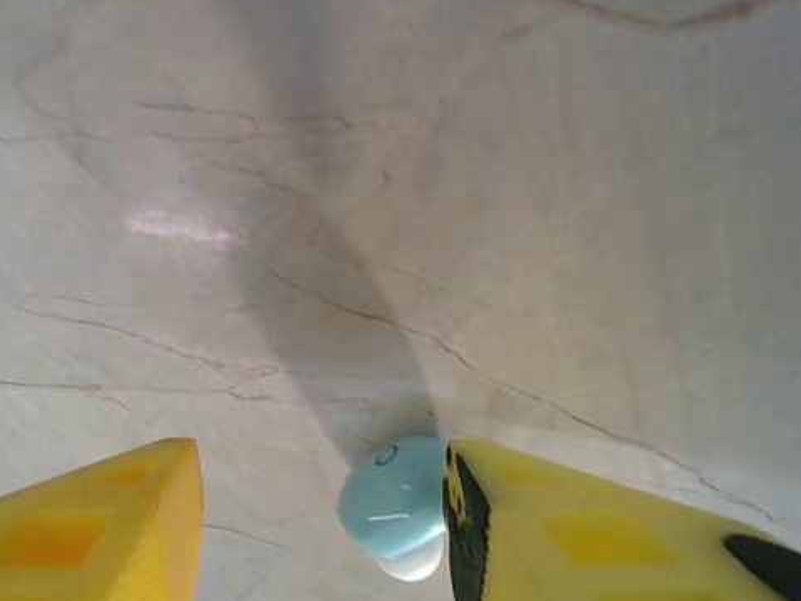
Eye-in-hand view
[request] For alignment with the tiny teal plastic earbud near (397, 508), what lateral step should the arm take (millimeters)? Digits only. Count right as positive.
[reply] 12
